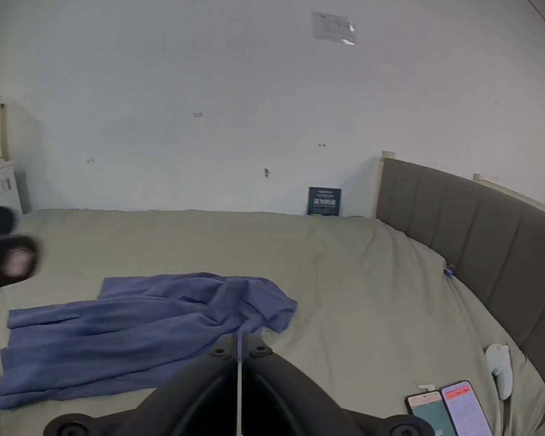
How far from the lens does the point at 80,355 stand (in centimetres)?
27.4

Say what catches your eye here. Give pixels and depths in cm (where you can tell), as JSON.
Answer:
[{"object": "shirt", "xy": [141, 327], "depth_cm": 36.3}, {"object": "grey padded headboard", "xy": [491, 257]}]

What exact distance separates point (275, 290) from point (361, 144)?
988mm

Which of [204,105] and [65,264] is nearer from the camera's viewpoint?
[65,264]

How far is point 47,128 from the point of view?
3.117 ft

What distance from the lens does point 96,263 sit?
0.56 metres

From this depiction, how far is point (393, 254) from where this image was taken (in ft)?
2.42

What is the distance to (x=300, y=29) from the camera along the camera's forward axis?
0.97 m

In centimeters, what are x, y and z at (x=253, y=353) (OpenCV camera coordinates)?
(-0.6, 5.4, 8.5)

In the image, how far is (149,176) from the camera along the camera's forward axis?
1132mm

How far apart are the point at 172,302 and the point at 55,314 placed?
276mm

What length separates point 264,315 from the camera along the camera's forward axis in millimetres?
423

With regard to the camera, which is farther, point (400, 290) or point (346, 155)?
point (346, 155)

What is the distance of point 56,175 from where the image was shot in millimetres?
1051

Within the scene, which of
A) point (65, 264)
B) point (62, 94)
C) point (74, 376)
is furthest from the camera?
point (62, 94)

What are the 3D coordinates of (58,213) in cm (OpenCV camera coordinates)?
(-113.9, -4.8, 94.0)

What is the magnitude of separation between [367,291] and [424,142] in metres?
1.10

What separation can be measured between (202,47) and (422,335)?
1368mm
